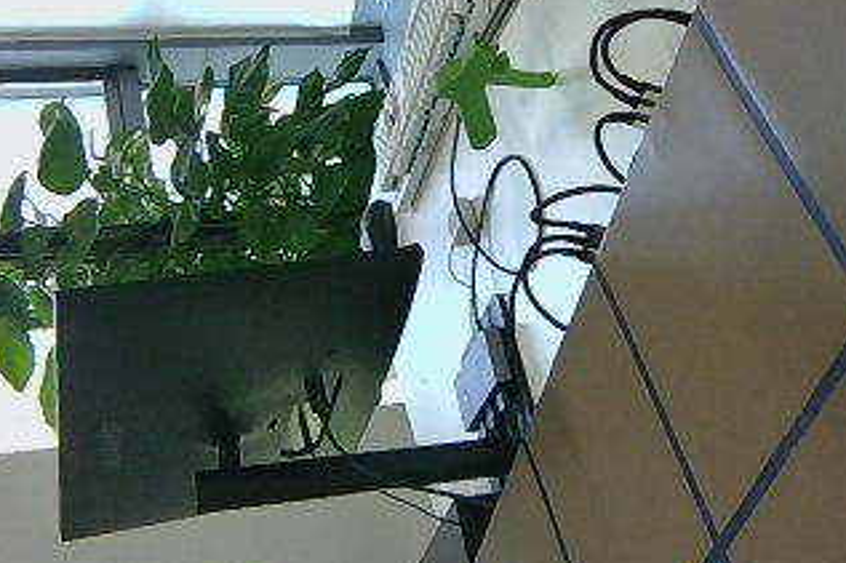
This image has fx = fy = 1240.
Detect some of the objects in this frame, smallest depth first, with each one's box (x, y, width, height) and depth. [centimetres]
1. green toy: [435, 40, 120, 109], 112.1 cm
2. black computer monitor: [56, 245, 368, 297], 113.6 cm

